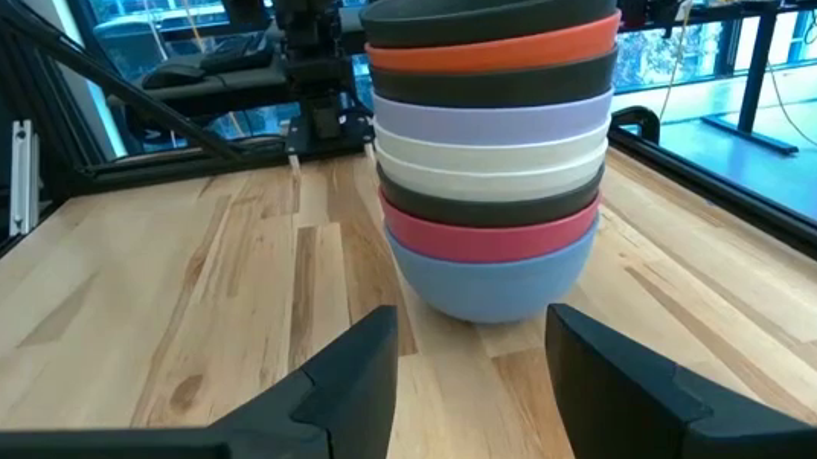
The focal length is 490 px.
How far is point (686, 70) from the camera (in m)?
3.65
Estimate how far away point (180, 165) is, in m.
0.69
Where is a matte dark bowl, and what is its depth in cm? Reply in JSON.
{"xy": [569, 81], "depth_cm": 23.9}
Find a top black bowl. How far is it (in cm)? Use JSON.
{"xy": [471, 12], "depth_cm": 22.2}
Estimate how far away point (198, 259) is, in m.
0.48
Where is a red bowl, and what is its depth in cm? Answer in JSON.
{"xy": [458, 244], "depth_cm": 27.6}
